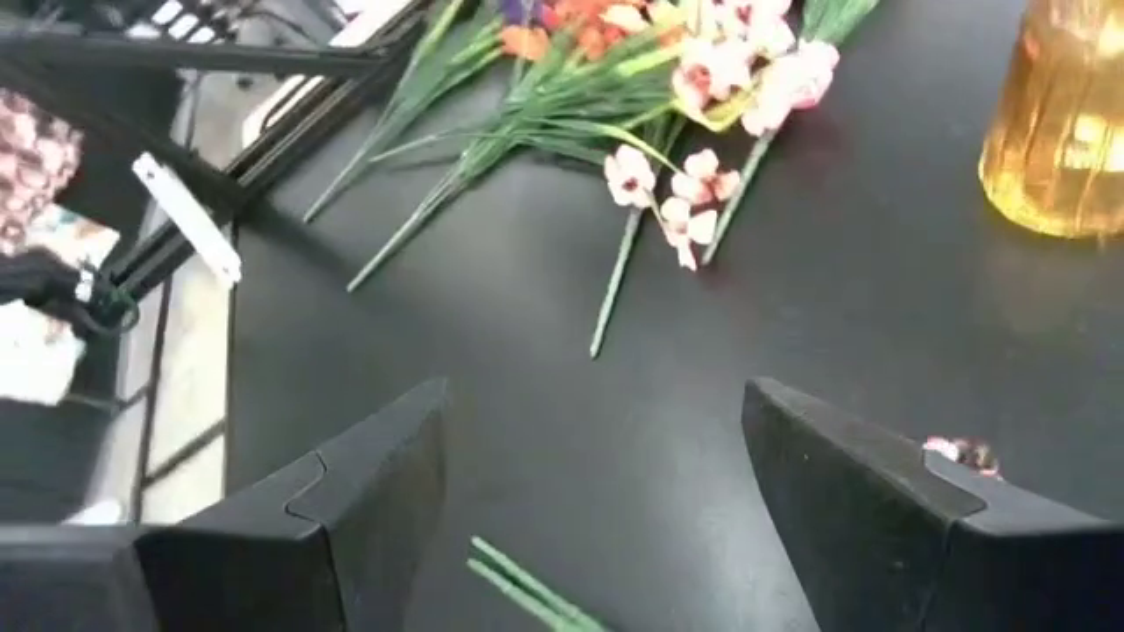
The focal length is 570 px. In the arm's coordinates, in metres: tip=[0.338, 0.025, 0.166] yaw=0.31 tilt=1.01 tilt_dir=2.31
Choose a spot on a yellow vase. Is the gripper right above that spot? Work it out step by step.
Yellow vase: at (1051, 164)
Where the gripper would land: (808, 527)
Gap right in the image ~ 0.114 m
Gap up in the image ~ 0.107 m
Image right, in the arm's axes = (cos(yaw), sin(yaw)) = (cos(0.31), sin(0.31)) = (0.952, 0.305)
Image up, in the arm's axes = (-sin(yaw), cos(yaw)) = (-0.305, 0.952)
Move = gap right * image right + gap up * image up = 0.114 * (0.952, 0.305) + 0.107 * (-0.305, 0.952) = (0.076, 0.137) m
Goal = tip + move = (0.338, 0.025) + (0.076, 0.137) = (0.414, 0.162) m
Distance to move = sqrt(0.076**2 + 0.137**2) = 0.157 m
Lined up (within 0.02 m)? 0.157 >= 0.02, so no
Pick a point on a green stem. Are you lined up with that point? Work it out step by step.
Green stem: at (763, 143)
Where the gripper would land: (808, 527)
Gap right in the image ~ 0.019 m, ignoring height (the point only appears left of the landing spot because of the viewpoint)
Gap up in the image ~ 0.196 m
Image right, in the arm's axes = (cos(yaw), sin(yaw)) = (cos(0.31), sin(0.31)) = (0.952, 0.305)
Image up, in the arm's axes = (-sin(yaw), cos(yaw)) = (-0.305, 0.952)
Move = gap right * image right + gap up * image up = 0.019 * (0.952, 0.305) + 0.196 * (-0.305, 0.952) = (-0.042, 0.192) m
Goal = tip + move = (0.338, 0.025) + (-0.042, 0.192) = (0.296, 0.217) m
Distance to move = sqrt((-0.042)**2 + 0.192**2) = 0.197 m
Lined up (within 0.02 m)? 0.197 >= 0.02, so no
